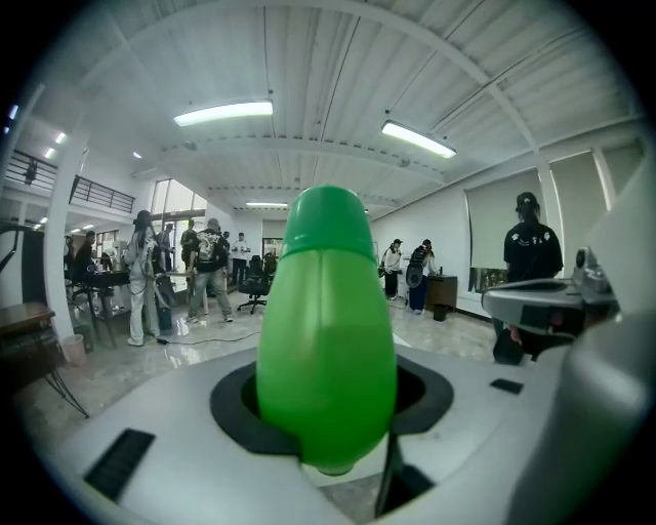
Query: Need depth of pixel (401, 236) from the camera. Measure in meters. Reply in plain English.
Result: From the lens, pixel (401, 236) is about 4.566 meters away.
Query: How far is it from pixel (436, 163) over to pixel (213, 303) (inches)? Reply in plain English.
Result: In the real scene, pixel (436, 163) and pixel (213, 303) are separated by 223.9 inches, point to point.
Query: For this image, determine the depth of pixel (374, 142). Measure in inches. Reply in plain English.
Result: The camera sees pixel (374, 142) at a depth of 82.6 inches.
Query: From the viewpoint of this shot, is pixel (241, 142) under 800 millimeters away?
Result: no
